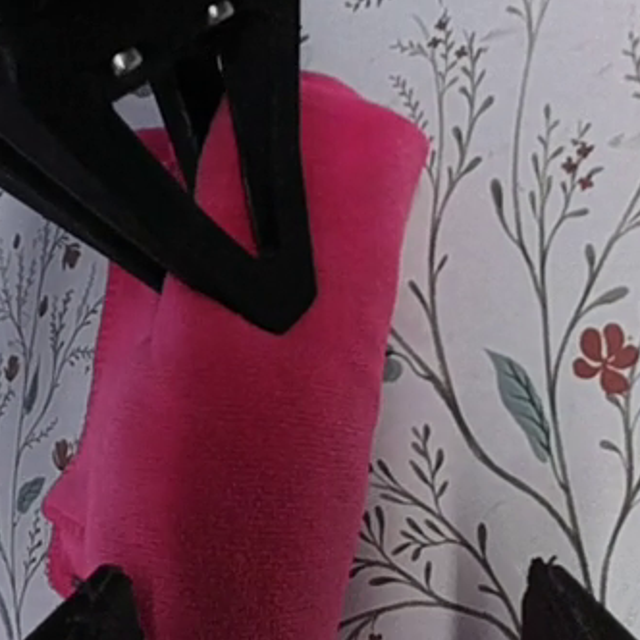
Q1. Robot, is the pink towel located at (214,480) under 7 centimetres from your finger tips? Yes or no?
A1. yes

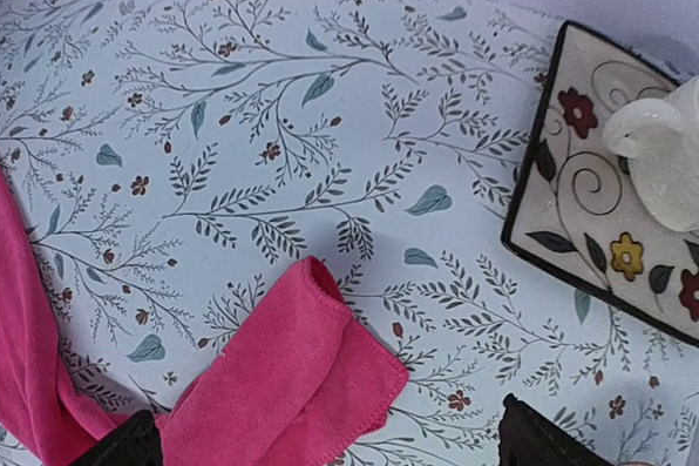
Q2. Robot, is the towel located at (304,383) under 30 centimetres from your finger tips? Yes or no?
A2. yes

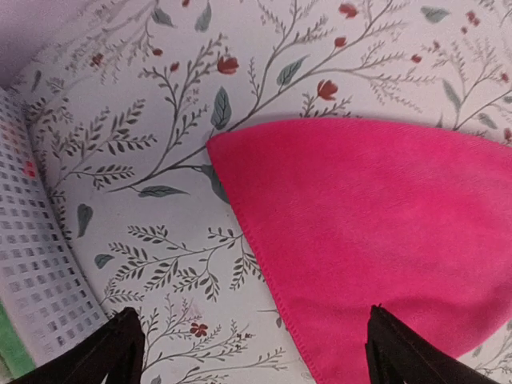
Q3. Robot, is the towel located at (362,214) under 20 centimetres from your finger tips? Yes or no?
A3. yes

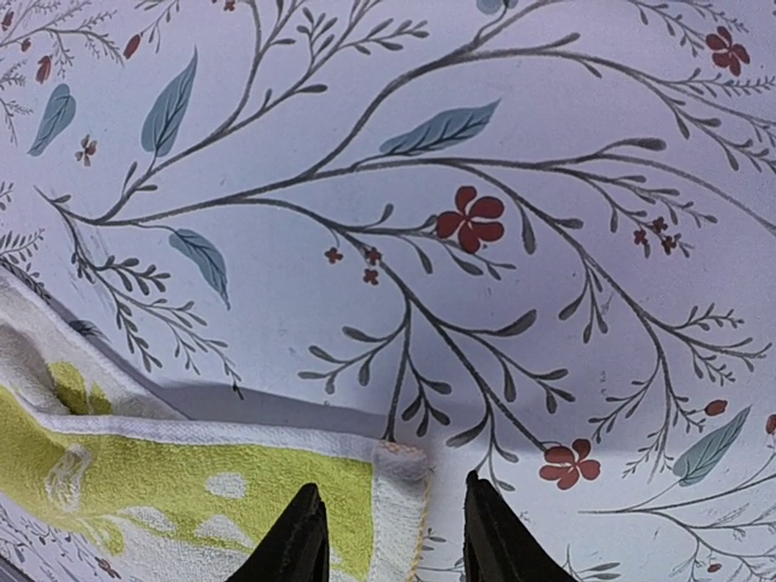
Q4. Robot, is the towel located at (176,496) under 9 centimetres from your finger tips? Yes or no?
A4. yes

